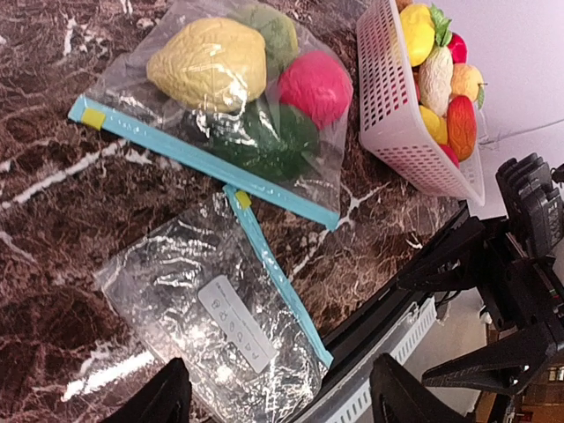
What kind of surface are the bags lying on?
A dark brown, marble-patterned surface
Give the depth of the basket at (x=388, y=115) relative to the camera. (in centimeters)
roughly 32 cm
Tell me which of the spot at pixel (x=404, y=27) and the spot at pixel (x=467, y=261) is more distant from the lens.
the spot at pixel (x=404, y=27)
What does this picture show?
Two clear zip bags, one holding colourful fruit- or vegetable-like items and one that looks empty, lie near a white basket of similar items, with black robot gripper parts at the edge.
Which is nearer in depth, the spot at pixel (x=432, y=18) or the spot at pixel (x=151, y=307)?
the spot at pixel (x=151, y=307)
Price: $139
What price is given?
$139
